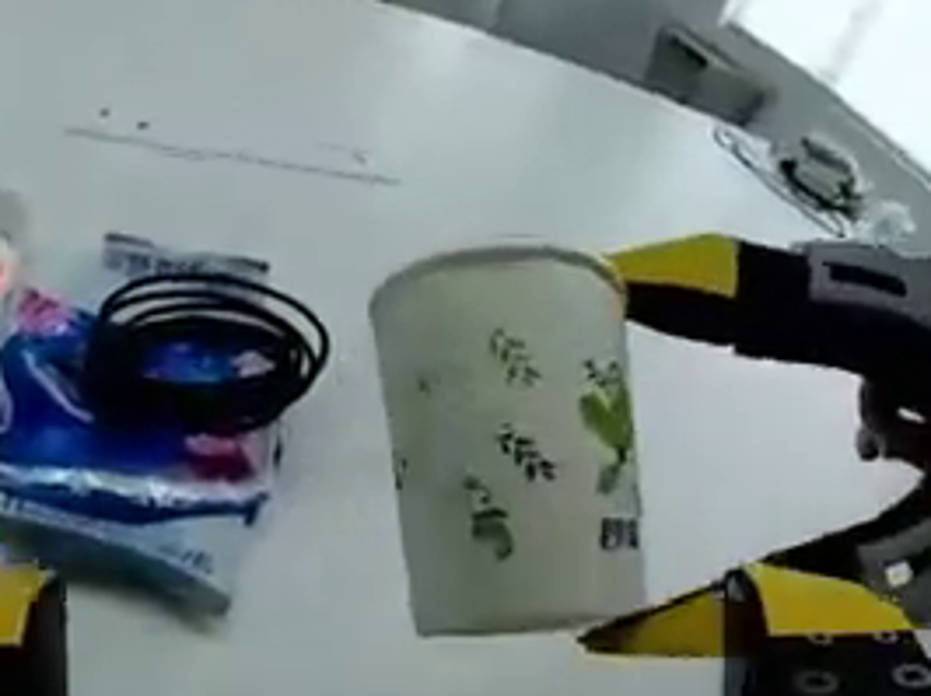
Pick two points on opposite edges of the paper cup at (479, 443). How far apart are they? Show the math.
Physical size ≈ 5.1 cm
Endpoints: (394, 453), (630, 426)
Size in pixels = √((630 - 394)² + (453 - 426)²) = 238 px
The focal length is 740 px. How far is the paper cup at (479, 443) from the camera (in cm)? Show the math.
Depth = focal length × physical size / size in pixels = 740 × 5.1 / 238 = 15.9 cm
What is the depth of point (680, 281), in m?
0.182
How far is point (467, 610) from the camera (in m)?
0.139
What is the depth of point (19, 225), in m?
0.345
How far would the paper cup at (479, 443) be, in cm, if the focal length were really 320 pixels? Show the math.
Depth = focal length × physical size / size in pixels = 320 × 5.1 / 238 = 6.9 cm
